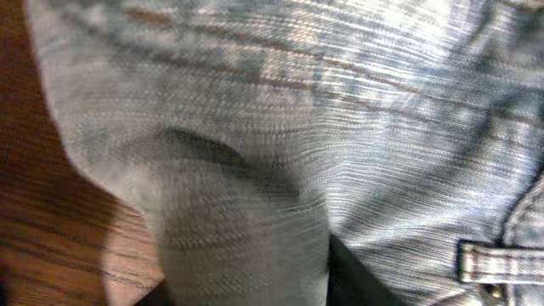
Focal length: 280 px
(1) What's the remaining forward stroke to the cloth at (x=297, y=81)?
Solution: Approx. 0.039 m.
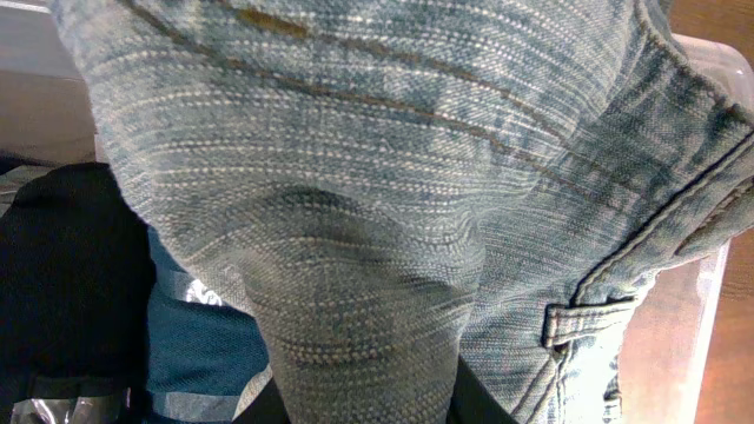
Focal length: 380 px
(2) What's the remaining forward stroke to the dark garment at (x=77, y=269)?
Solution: Approx. 0.054 m.
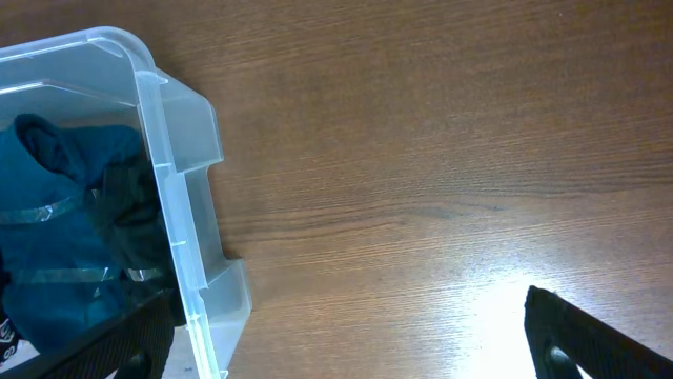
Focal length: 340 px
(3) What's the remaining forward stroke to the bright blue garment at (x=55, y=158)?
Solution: Approx. 0.185 m.
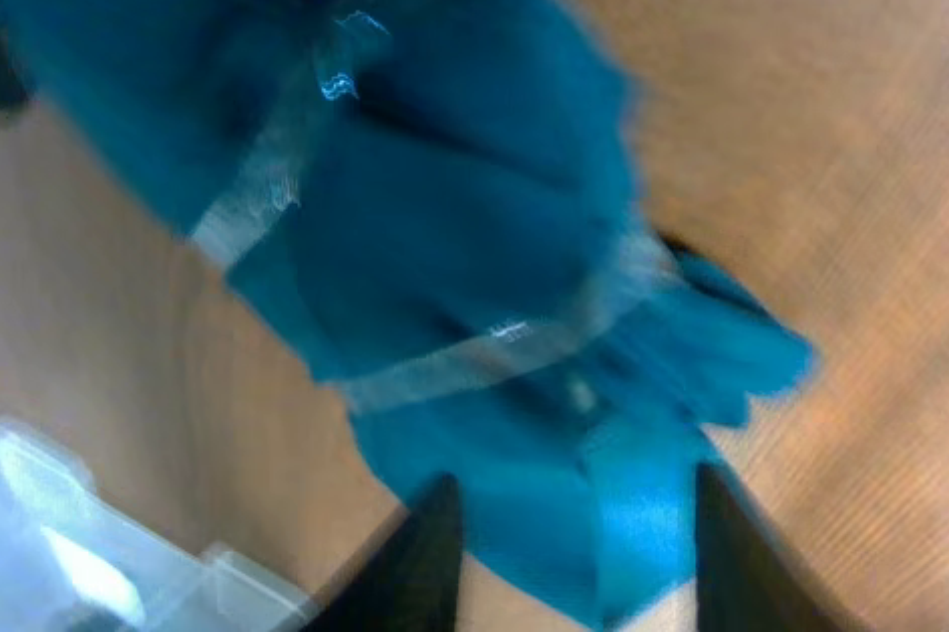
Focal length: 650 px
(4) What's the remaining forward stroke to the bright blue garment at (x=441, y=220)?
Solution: Approx. 0.059 m.
